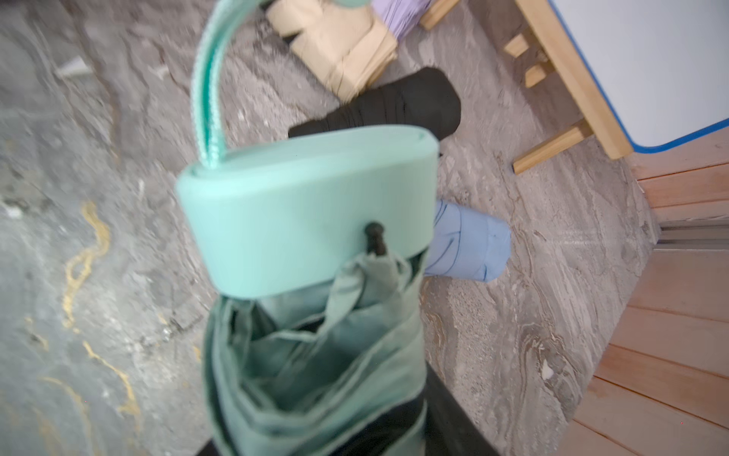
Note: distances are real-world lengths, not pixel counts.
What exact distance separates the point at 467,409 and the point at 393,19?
35.1 centimetres

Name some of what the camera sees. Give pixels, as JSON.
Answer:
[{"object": "mint-green umbrella", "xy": [304, 213]}]

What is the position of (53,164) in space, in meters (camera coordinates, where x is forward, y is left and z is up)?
(0.161, 0.188, 0.036)

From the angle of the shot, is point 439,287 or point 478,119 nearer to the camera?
point 439,287

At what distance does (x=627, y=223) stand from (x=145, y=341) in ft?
1.939

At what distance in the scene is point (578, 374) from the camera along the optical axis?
1.043 feet

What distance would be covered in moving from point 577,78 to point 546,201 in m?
0.148

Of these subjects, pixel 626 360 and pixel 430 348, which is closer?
pixel 430 348

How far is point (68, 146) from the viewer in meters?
0.164

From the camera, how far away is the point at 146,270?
0.174m

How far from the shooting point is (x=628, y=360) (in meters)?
0.338

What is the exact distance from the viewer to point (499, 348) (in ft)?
0.905

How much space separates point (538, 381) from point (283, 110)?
1.261 feet

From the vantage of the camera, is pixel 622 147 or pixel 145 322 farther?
pixel 622 147

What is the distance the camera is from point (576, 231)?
0.333m

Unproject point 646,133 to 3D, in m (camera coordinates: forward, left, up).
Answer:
(0.215, -0.251, 0.071)

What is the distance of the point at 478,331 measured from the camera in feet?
0.877

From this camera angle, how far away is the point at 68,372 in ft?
0.516
